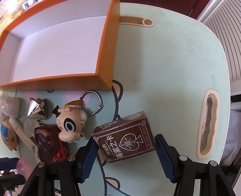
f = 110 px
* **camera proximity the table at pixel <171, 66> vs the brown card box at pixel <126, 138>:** brown card box
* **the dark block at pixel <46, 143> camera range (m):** 0.096
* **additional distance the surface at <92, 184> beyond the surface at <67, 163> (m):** 0.043
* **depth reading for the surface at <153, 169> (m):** 0.111
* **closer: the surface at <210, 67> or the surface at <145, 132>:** surface at <145, 132>
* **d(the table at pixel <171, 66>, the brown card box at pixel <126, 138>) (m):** 0.101
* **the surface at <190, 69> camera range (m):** 0.122
